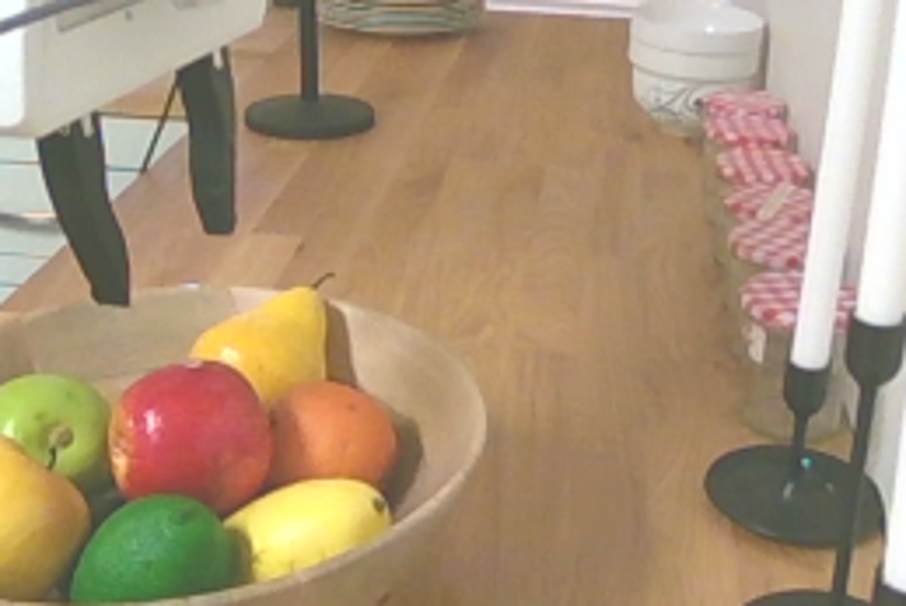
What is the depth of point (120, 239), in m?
0.626
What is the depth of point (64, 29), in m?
0.570
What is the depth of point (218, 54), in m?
0.689
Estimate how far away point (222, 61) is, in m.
0.692
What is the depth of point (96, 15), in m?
0.588
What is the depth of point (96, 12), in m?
0.591
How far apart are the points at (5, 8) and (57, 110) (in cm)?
5.0
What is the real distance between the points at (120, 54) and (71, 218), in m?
0.078
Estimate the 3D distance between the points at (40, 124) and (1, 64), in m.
0.030
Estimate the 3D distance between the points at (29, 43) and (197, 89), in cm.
14.5
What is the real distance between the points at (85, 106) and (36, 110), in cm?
3.3
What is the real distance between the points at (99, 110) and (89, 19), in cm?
4.3
